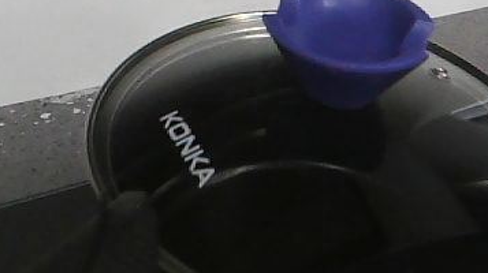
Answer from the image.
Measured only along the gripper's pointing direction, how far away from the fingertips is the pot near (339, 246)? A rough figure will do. Around 7 centimetres to go.
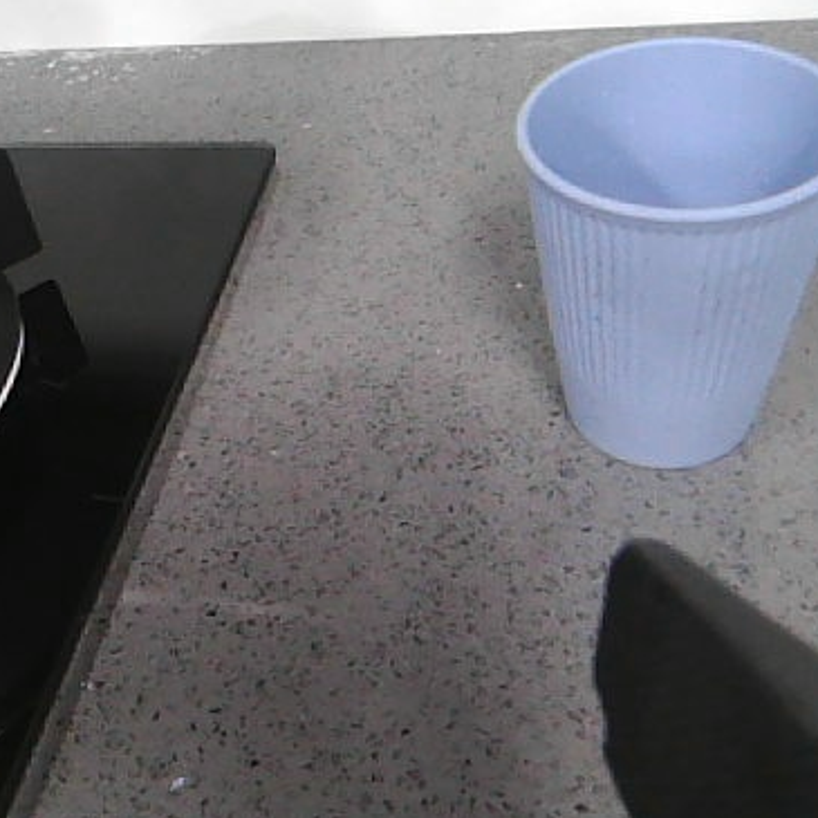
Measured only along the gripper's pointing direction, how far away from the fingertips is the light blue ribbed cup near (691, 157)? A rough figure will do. Around 21 centimetres to go.
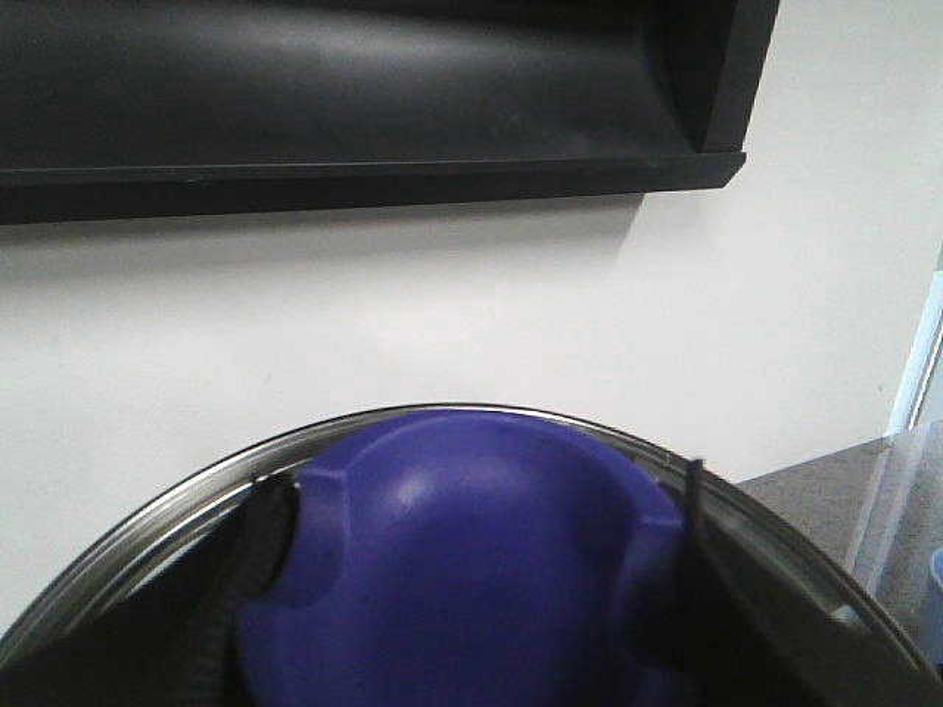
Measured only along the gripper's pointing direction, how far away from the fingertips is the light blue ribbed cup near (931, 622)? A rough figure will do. Around 24 centimetres to go.
